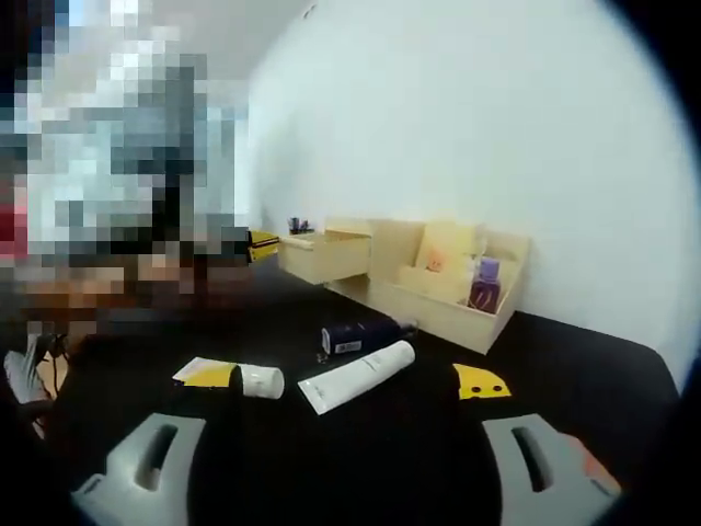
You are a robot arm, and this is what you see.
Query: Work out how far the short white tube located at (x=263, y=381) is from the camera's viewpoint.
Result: 16.1 cm.
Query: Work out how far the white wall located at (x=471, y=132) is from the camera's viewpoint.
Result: 38.8 cm.
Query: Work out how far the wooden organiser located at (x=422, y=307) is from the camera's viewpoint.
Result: 30.5 cm.
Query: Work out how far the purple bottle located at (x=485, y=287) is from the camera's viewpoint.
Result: 25.4 cm.
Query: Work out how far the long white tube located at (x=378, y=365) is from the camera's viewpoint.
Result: 19.9 cm.
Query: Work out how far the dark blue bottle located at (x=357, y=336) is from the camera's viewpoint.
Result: 25.1 cm.
